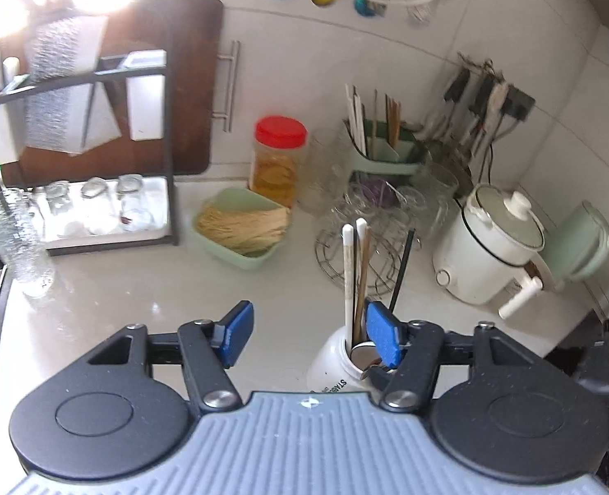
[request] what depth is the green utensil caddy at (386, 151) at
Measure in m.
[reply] 0.581 meters
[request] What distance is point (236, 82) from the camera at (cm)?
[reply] 46.9 centimeters
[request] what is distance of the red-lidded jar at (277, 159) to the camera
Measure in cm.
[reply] 51.3 centimeters
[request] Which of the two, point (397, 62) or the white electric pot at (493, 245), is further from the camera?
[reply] point (397, 62)
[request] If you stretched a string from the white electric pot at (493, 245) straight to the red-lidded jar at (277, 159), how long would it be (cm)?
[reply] 39.8 centimeters
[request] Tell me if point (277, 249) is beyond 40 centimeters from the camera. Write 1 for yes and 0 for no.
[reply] 1
